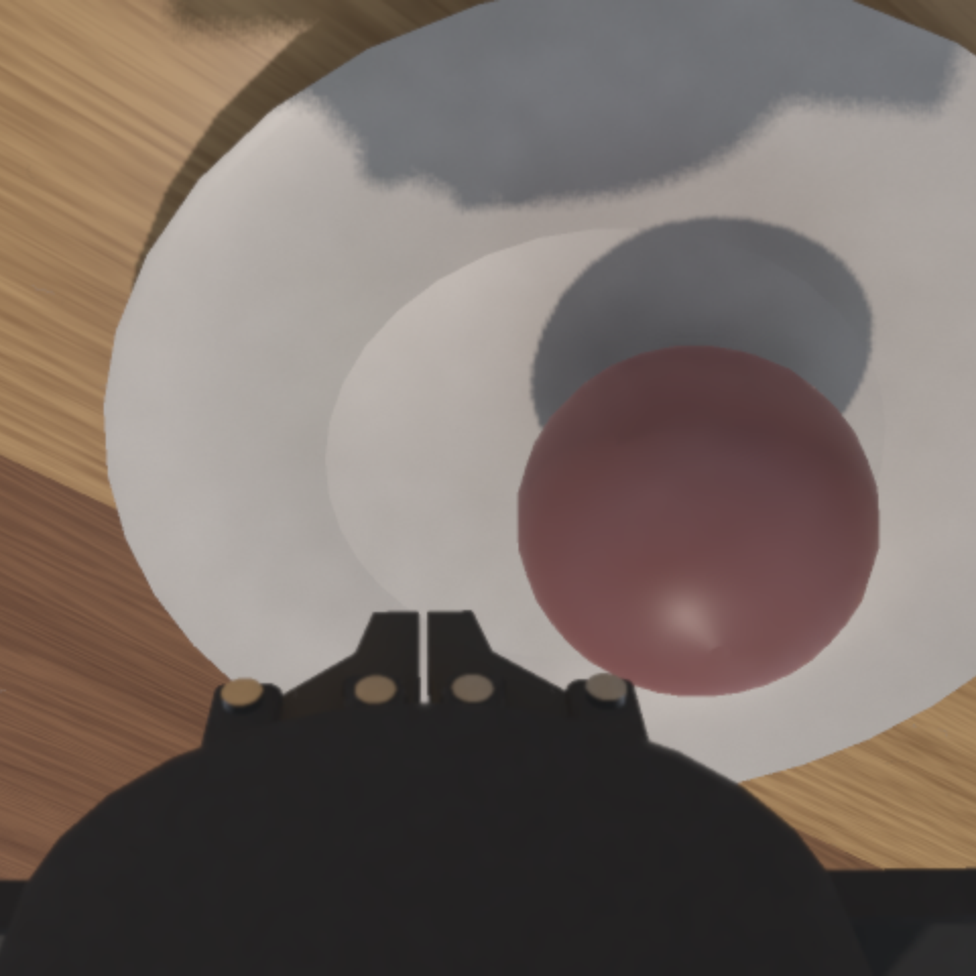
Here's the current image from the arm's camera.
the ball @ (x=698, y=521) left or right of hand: right
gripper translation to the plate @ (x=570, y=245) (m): right 0.03, up 0.03, forward 0.09
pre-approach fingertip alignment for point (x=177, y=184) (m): left 0.05, up 0.04
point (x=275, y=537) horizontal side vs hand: left
